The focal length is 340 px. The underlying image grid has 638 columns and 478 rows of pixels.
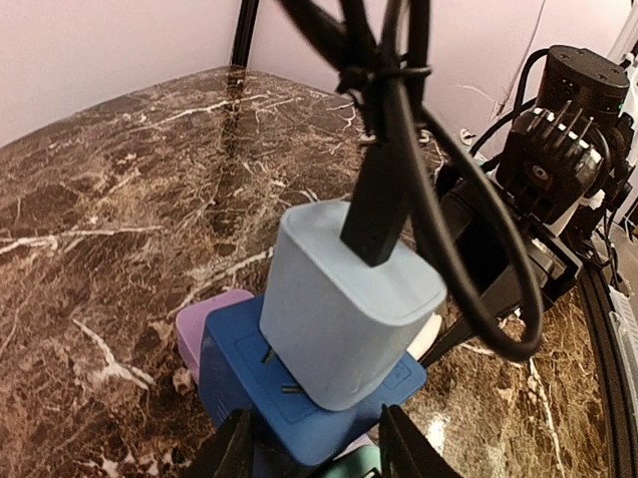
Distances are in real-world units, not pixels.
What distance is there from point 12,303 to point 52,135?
0.261 m

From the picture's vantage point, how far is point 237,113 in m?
0.467

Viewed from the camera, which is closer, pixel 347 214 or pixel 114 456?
pixel 347 214

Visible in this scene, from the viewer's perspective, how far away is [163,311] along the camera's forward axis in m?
0.202

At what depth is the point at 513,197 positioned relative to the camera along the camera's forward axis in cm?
14.2

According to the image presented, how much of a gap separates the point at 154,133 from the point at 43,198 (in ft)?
0.546

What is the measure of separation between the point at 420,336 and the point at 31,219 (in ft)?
1.002

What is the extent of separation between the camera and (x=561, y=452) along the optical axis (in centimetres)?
17.8

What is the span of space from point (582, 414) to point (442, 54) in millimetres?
660

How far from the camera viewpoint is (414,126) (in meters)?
0.061

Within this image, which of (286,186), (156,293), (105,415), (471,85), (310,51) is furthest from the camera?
(310,51)

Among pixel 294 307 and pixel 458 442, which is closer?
pixel 294 307

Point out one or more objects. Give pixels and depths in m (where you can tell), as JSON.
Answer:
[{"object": "black cable", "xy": [427, 192]}, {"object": "light blue charger", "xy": [343, 311], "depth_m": 0.073}, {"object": "blue cube", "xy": [239, 371], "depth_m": 0.094}]

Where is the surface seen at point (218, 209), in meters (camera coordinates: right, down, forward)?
(-0.088, -0.026, 0.292)

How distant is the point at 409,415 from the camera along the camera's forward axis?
189 mm

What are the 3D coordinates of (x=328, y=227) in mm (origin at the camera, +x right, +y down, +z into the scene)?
(2, -3, 85)

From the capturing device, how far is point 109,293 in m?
0.199

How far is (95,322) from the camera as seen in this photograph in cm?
18.0
